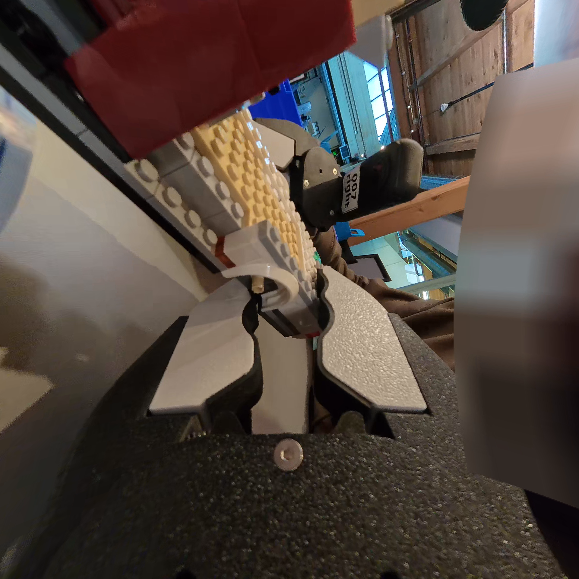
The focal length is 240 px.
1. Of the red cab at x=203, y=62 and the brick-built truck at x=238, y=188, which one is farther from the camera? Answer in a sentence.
Comparing how far the brick-built truck at x=238, y=188 and the red cab at x=203, y=62 are from the camera, the farther is the brick-built truck.
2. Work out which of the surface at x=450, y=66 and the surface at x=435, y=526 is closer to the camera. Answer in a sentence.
Between the surface at x=450, y=66 and the surface at x=435, y=526, the one that comes first in depth is the surface at x=435, y=526.
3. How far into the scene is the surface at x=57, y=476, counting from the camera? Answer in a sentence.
The range from the camera to the surface at x=57, y=476 is 8.1 cm.
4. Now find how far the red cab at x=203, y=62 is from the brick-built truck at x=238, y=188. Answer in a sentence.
distance from the brick-built truck at x=238, y=188 to the red cab at x=203, y=62 is roughly 3.7 cm
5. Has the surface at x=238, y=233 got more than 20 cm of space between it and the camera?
no
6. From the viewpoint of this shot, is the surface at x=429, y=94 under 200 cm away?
no
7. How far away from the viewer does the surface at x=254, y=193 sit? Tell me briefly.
The depth at the surface at x=254, y=193 is 8.9 cm.
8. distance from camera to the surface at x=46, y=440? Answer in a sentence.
The surface at x=46, y=440 has a depth from the camera of 8.2 cm.
